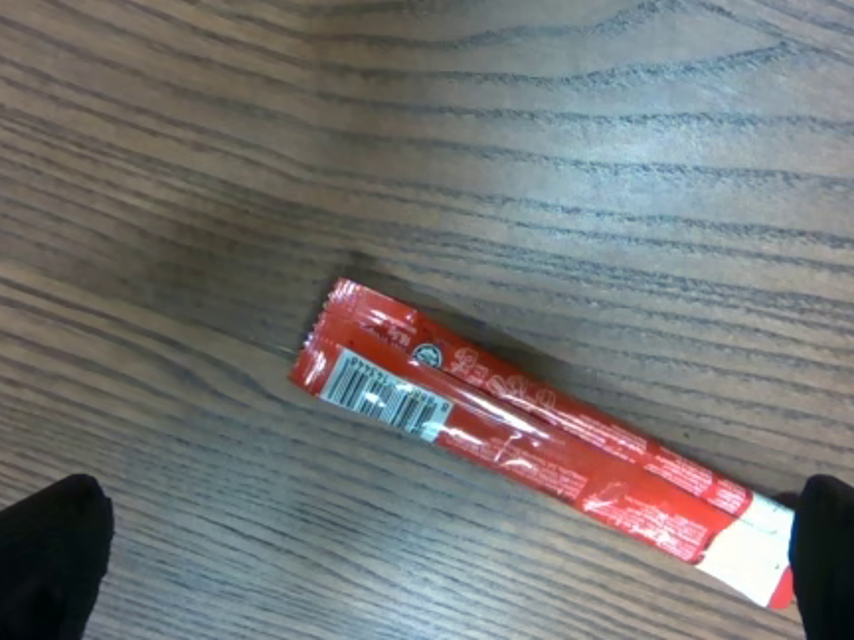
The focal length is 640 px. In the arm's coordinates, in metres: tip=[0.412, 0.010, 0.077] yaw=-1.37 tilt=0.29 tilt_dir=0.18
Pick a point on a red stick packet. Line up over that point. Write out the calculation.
Red stick packet: pixel (356, 370)
Going straight down, the gripper lands at: (435, 369)
Gap right in the image ≈ -0.021 m
Gap up in the image ≈ -0.001 m
Image right, in the arm's axes = (cos(yaw), sin(yaw)) = (cos(-1.37), sin(-1.37)) = (0.199, -0.980)
Image up, in the arm's axes = (-sin(yaw), cos(yaw)) = (0.980, 0.199)
Move = gap right * image right + gap up * image up = -0.021 * (0.199, -0.980) + (-0.001) * (0.980, 0.199) = (-0.005, 0.020) m
Target = tip + move = (0.412, 0.010) + (-0.005, 0.020) = (0.407, 0.030) m
Length of the move = sqrt((-0.005)^2 + 0.020^2) = 0.021 m
Already lined up (within 0.02 m)? 0.021 >= 0.02, so no
